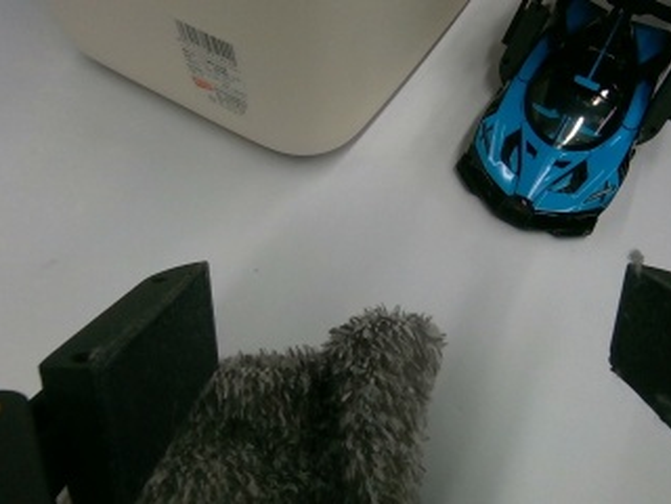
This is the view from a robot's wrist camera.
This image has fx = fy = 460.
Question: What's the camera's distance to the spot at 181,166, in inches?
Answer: 8.5 in, roughly.

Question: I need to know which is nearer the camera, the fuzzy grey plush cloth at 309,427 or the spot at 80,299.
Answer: Looks like the fuzzy grey plush cloth at 309,427.

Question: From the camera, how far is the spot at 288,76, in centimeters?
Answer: That's 16.6 cm.

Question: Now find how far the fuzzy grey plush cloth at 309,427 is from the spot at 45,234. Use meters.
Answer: The distance is about 0.147 m.

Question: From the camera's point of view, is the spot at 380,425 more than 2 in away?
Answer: Yes.

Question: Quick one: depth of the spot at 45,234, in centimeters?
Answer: 20.0 cm or so.

